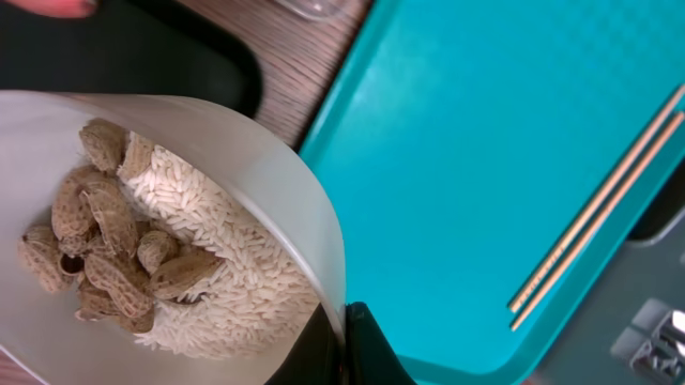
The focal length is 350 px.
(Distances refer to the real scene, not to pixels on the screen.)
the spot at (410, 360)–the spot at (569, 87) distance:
25.9 centimeters
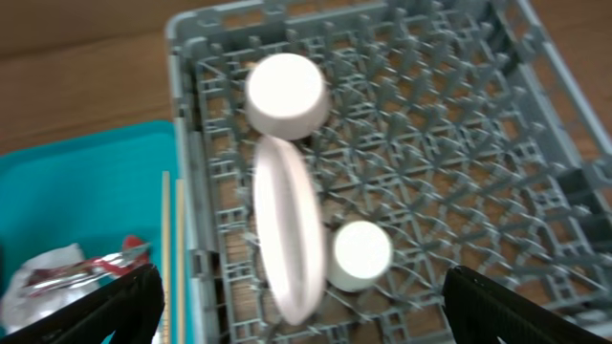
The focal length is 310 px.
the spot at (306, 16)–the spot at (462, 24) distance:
25.5 centimeters
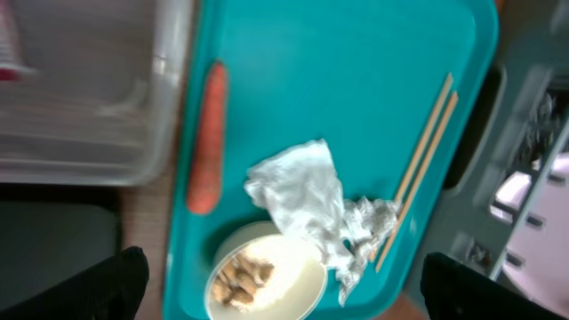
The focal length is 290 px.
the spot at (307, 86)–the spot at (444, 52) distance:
16.2 centimeters
